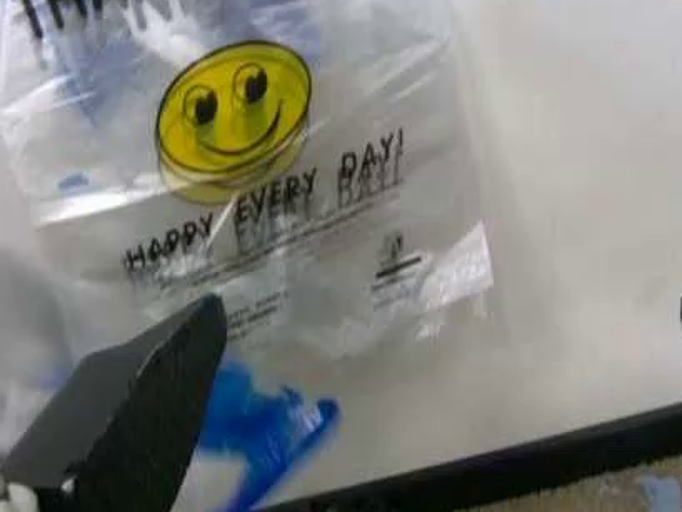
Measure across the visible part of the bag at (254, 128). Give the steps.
Actual span ≈ 33.3 cm
Endpoints: (2, 128), (466, 128)
Span in the image = 466 - 2 = 464 px
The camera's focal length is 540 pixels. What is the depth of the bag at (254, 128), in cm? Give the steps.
Depth = focal length × actual span / span in the image = 540 × 33.3 / 464 = 38.8 cm
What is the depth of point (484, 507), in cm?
57.8
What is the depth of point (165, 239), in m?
0.394
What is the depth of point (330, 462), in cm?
56.3
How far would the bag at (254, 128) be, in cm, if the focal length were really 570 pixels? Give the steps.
Depth = focal length × actual span / span in the image = 570 × 33.3 / 464 = 40.9 cm
